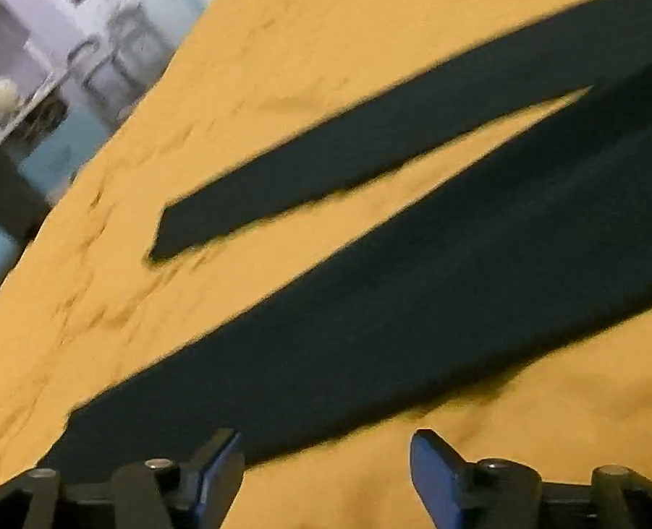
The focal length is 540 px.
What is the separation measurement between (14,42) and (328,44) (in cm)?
171.4

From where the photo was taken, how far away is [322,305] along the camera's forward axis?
0.277 m

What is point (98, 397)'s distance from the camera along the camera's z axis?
325 millimetres

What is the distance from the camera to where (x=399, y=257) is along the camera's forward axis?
0.902 ft

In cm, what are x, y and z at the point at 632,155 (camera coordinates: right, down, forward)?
(14.9, -5.7, 23.3)

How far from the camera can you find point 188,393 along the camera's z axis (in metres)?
0.275

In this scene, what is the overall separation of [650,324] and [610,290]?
2.1 cm

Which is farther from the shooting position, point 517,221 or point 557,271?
point 517,221

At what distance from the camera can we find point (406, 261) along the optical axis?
270 millimetres

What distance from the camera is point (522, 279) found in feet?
0.688

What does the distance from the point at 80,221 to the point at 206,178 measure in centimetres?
21.6

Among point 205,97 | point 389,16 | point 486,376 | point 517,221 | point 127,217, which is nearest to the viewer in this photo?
point 486,376

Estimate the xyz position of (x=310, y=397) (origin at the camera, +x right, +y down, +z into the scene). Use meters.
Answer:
(-0.007, 0.055, 0.220)

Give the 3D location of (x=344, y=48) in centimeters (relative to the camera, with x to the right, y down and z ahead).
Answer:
(2.4, -29.5, 69.8)

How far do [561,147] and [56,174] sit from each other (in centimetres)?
205.5

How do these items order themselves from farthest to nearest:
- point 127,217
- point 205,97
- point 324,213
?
point 205,97 → point 127,217 → point 324,213

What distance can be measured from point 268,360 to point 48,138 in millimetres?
1960

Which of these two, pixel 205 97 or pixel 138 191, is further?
pixel 205 97

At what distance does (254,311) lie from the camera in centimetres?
29.8

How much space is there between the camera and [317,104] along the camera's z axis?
1.933 ft

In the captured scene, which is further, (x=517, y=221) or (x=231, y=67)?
(x=231, y=67)

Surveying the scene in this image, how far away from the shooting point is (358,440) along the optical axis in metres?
0.191

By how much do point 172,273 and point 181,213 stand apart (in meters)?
0.099
